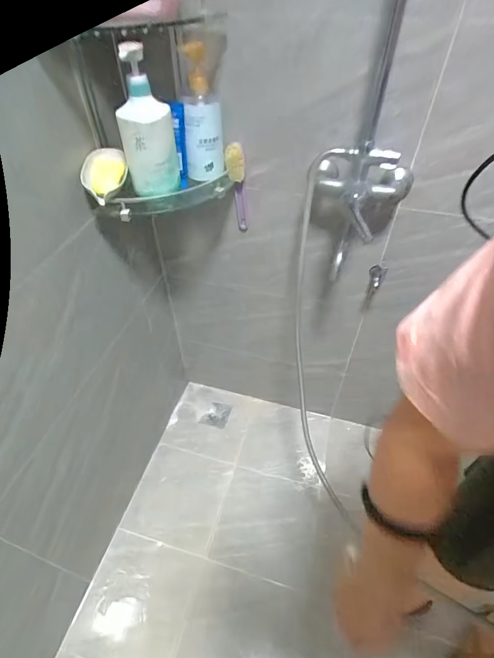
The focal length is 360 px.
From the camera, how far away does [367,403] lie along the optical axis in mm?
1312

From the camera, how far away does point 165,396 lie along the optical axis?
4.900 ft

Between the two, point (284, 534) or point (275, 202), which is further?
point (284, 534)

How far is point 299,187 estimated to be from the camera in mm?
806

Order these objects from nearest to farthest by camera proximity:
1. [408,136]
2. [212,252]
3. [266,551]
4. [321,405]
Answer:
[408,136] < [212,252] < [266,551] < [321,405]

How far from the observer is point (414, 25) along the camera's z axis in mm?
584

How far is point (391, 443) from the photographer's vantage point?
1.114ft

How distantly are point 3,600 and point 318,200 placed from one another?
160.9cm

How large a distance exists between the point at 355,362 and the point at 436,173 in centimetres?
63.9

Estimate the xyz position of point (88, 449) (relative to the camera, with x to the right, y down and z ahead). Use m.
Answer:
(-0.623, 0.473, 1.407)

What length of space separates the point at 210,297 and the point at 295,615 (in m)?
0.97

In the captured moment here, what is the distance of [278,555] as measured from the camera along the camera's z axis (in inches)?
44.21

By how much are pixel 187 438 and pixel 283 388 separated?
1.407ft

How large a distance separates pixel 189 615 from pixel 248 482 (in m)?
0.41

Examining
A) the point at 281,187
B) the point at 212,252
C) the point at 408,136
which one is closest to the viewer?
the point at 408,136

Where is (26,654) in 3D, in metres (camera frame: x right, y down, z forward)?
(-0.723, 1.068, 1.177)

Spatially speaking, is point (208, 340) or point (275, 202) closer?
point (275, 202)

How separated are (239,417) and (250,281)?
2.090 feet

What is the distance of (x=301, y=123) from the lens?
0.64m

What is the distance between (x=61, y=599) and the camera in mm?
1317

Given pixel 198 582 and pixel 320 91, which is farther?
pixel 198 582

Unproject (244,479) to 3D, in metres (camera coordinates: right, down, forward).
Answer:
(-0.010, 0.534, 1.275)

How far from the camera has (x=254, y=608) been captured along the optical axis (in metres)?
1.03
